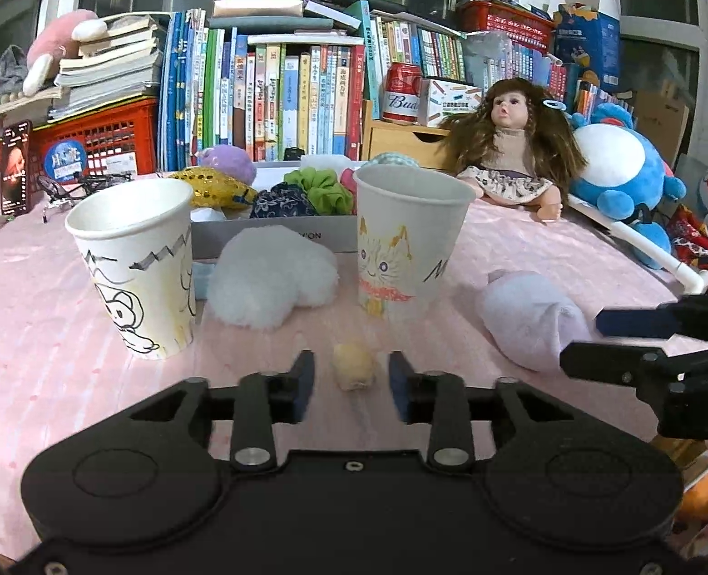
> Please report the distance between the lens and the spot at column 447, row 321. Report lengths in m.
0.231 meters.
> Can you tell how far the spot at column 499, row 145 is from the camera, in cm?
That's 47.1 centimeters.
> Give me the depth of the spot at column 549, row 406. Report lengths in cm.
It's about 7.6 centimeters away.
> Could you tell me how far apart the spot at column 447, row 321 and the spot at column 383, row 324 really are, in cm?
Estimated: 4.6 centimeters.
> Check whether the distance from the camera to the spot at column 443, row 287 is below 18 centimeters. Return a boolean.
False
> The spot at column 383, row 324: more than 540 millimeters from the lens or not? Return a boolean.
False
